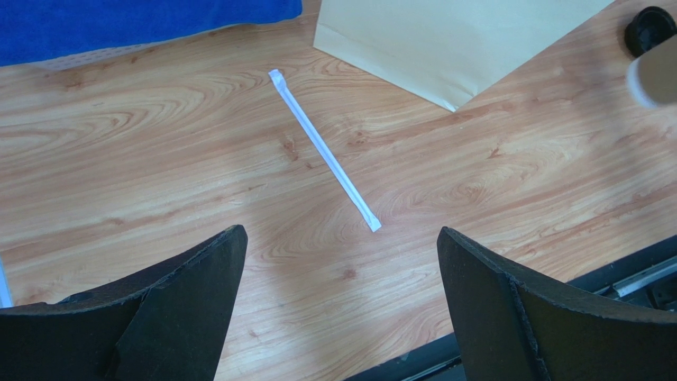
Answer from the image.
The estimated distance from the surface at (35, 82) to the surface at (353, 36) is 36.0 centimetres.
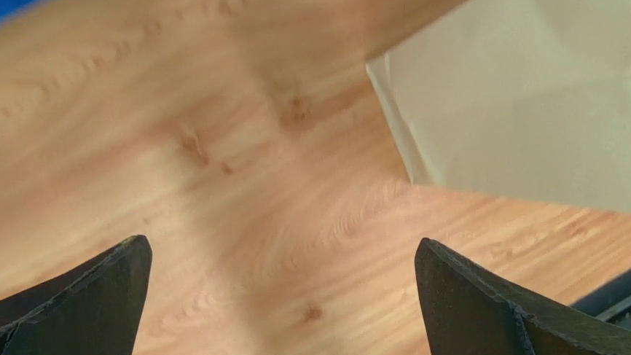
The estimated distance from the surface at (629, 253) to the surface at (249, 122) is 37.7 centimetres.
